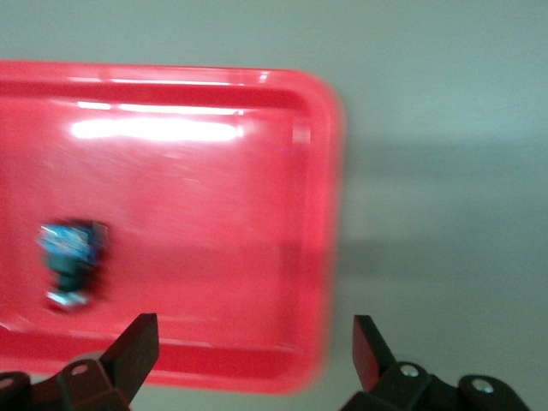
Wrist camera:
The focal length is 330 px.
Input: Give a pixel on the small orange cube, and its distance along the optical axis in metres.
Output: can't see any small orange cube
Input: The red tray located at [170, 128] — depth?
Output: 0.273 m
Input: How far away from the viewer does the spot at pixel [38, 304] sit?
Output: 0.314 m
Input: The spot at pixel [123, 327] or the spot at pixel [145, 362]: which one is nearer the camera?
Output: the spot at pixel [145, 362]
